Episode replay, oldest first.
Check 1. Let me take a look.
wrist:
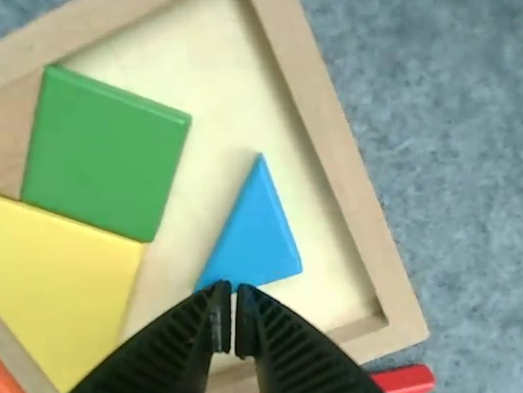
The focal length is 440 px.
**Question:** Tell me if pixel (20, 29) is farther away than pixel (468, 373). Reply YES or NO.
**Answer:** NO

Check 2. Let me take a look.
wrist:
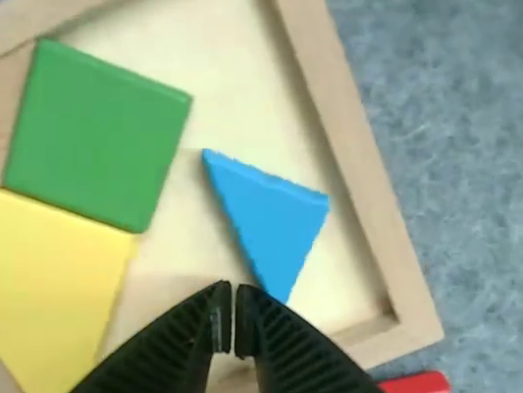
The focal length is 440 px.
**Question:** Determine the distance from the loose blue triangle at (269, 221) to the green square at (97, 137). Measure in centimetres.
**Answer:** 4.4

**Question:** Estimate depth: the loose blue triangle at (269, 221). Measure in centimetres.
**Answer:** 10.8

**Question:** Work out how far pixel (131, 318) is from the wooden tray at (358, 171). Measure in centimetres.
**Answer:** 7.3

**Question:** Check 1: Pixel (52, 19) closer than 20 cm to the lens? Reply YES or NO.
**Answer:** YES

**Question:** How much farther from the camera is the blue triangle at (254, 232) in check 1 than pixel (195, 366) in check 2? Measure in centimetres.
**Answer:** 2.7

